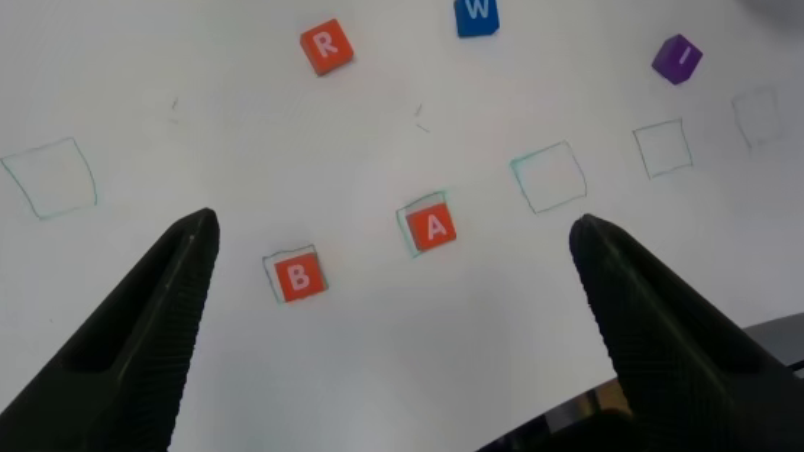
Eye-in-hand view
[request] The purple block is how far from the camera in centimetres? A rough figure will do.
[reply] Approx. 40cm
[request] how wide would u say the purple block is
[centimetres] A rough figure will do.
[reply] Approx. 4cm
